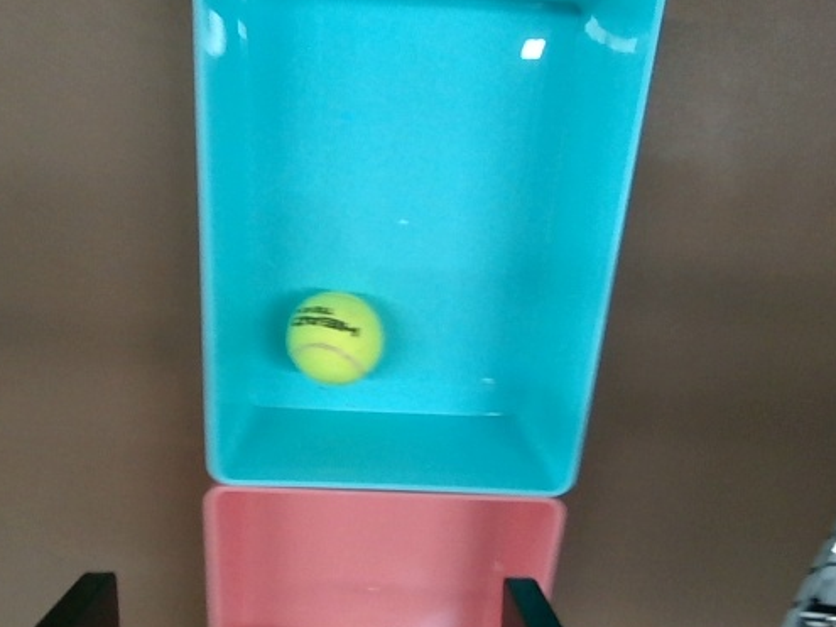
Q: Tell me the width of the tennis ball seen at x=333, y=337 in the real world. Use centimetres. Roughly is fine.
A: 7
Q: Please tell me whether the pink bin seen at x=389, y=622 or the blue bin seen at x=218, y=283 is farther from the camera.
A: pink bin
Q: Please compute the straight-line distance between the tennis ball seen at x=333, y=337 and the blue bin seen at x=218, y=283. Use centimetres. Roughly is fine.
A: 9
